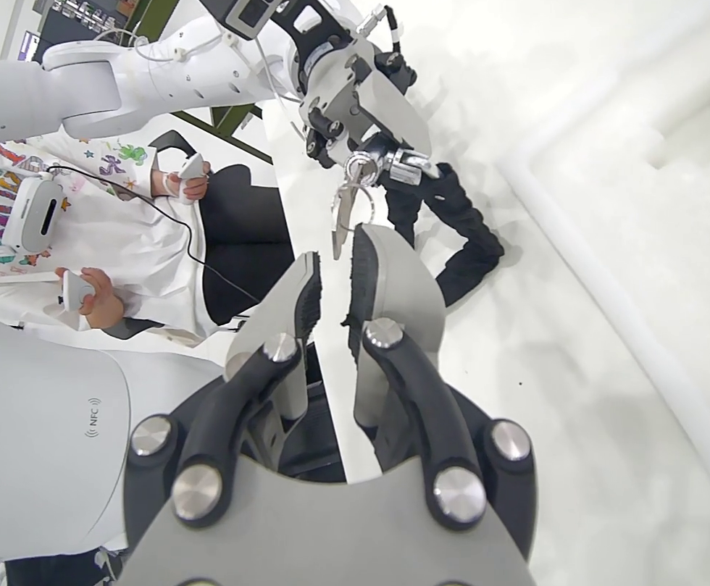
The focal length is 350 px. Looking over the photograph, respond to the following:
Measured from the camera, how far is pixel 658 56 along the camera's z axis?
0.622ft

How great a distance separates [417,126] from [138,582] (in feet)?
0.723

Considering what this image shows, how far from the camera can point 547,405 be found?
255mm

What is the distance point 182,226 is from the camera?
30.35 inches

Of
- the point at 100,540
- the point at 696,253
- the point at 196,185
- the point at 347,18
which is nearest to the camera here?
the point at 696,253

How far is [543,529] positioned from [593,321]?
14.8cm

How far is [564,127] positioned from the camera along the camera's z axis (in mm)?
226

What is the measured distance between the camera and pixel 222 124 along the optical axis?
1066 millimetres

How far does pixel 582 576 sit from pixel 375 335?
10.43 inches

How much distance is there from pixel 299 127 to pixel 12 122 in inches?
14.34

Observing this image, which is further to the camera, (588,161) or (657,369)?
(588,161)

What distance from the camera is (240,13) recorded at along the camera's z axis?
7.17 inches

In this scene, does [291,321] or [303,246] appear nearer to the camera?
[291,321]

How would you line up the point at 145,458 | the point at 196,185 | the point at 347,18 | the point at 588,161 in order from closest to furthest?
the point at 145,458, the point at 588,161, the point at 347,18, the point at 196,185

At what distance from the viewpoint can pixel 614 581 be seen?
0.216m

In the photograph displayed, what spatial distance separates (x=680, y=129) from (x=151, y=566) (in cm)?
30.0

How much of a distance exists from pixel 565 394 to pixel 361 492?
24.1cm

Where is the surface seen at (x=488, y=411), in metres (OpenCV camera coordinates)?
(0.104, 0.093, 0.284)

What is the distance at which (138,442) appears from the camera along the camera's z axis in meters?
0.070

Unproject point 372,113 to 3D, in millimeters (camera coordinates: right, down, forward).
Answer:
(8, -98, 178)

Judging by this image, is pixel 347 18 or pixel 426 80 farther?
pixel 426 80

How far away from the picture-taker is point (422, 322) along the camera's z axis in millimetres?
100

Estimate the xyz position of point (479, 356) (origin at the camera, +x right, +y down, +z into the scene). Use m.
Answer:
(0.101, 0.052, 0.293)
